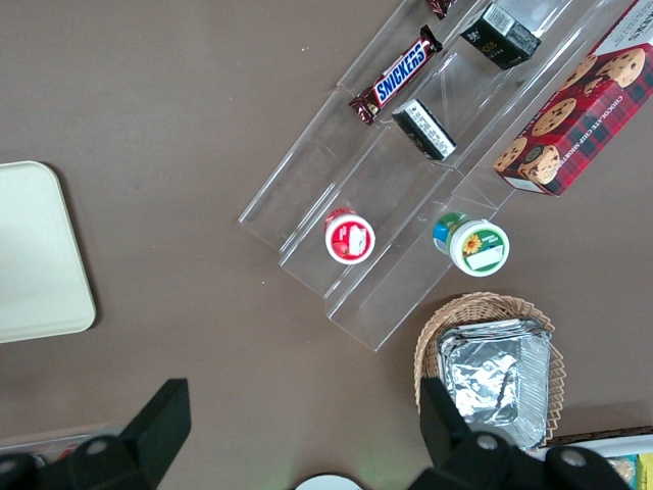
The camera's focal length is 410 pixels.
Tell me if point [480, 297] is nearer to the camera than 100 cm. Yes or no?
yes

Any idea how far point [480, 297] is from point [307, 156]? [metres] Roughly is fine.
0.32 m

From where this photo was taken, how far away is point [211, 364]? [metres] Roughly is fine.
0.63 m

